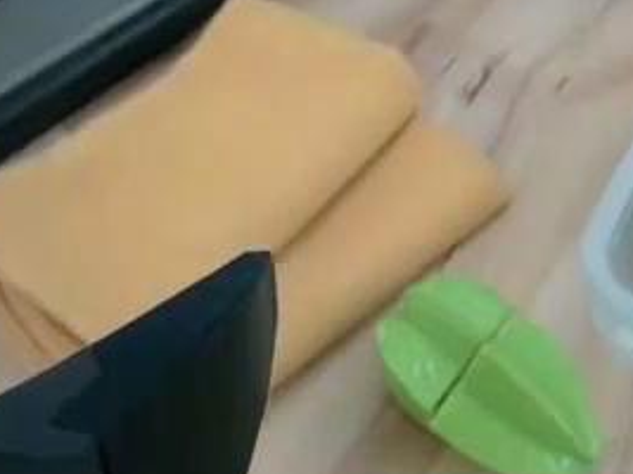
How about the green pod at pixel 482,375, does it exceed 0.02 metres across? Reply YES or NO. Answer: YES
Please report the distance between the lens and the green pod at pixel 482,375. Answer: 0.237 metres
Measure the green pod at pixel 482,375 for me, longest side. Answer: 0.078 metres
